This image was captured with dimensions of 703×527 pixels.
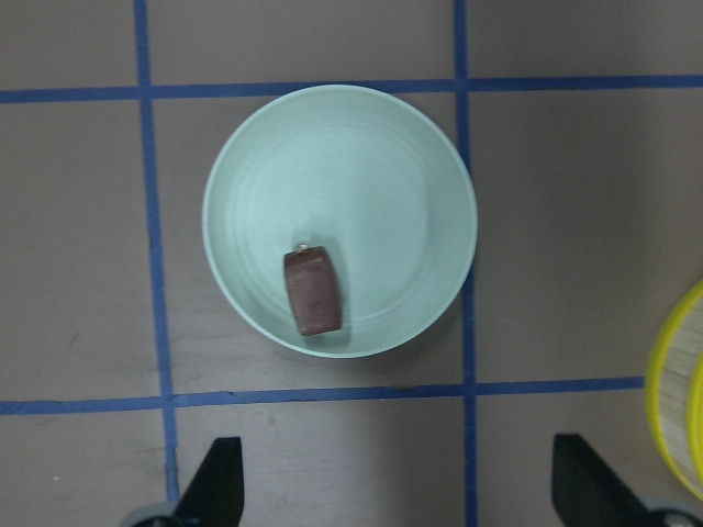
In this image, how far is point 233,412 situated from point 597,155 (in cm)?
35.3

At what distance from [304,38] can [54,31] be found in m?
0.189

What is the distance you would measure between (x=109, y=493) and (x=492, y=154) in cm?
41.0

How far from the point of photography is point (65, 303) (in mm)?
398

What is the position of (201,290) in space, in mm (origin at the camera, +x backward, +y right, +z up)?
(-400, -122, -22)

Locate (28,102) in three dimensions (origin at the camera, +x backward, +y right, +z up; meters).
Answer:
(-0.386, -0.250, 0.122)

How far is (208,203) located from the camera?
369mm

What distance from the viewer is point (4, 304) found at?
0.397 meters

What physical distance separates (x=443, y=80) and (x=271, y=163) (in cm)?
14.6

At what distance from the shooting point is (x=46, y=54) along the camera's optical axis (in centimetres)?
38.3

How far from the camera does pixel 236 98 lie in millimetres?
389

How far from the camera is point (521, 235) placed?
15.85 inches

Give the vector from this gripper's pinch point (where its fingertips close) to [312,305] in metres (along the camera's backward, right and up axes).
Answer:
(-0.199, -0.043, 0.028)

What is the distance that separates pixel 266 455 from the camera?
16.21 inches

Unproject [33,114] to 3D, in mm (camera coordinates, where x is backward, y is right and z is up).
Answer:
(-387, -247, 113)

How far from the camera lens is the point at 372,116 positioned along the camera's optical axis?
38.3 cm

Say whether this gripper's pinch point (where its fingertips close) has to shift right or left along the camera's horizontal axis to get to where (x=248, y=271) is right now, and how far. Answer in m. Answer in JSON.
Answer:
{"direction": "left", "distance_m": 0.095}

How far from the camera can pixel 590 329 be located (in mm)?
410

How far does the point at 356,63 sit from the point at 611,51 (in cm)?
19.8

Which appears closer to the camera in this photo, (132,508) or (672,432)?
(672,432)

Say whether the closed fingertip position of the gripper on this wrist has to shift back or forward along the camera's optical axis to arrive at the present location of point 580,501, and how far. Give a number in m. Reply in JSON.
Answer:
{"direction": "back", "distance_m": 0.033}

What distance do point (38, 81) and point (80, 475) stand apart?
312mm

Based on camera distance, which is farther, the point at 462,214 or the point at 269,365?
the point at 269,365

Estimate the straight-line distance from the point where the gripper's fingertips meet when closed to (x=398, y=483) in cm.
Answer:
28.5
